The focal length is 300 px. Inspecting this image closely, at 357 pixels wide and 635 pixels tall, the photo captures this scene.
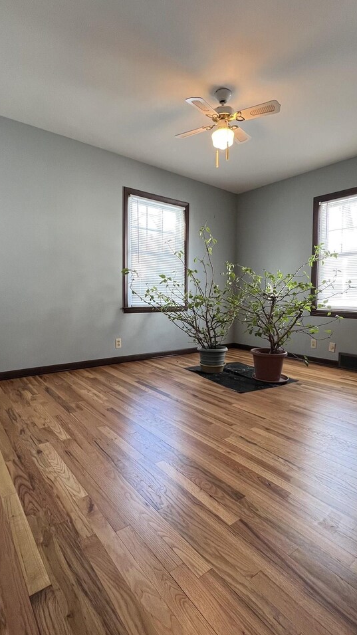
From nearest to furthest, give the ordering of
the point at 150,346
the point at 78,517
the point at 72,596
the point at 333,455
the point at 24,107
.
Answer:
the point at 72,596 → the point at 78,517 → the point at 333,455 → the point at 24,107 → the point at 150,346

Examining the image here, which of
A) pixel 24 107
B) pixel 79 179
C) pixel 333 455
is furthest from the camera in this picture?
pixel 79 179

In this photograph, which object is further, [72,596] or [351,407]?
[351,407]

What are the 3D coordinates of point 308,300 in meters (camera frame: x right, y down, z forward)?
(1.25, -0.17, 2.87)

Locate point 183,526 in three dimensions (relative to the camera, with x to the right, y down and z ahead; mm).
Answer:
(17, 763, 1104)

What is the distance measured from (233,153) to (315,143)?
90cm

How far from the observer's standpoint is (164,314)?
4.22m

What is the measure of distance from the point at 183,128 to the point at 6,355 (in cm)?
290

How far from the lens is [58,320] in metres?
3.34

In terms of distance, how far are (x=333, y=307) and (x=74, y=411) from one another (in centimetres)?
332

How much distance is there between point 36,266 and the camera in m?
3.17

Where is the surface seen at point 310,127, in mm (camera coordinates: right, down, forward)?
(1315, -1883, 2954)

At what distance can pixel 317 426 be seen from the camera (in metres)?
1.97

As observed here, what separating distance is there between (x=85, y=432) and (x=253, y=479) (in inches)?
40.6

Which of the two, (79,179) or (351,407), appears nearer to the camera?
(351,407)

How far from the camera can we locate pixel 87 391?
2.65 meters

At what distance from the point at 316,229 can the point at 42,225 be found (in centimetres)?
338

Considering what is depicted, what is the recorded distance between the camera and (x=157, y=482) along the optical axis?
4.49ft

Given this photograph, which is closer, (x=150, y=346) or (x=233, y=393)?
(x=233, y=393)

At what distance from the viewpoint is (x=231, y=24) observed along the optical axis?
1824mm

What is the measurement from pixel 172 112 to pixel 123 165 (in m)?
1.21

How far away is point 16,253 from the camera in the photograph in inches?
120

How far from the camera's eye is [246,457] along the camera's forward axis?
1575 millimetres
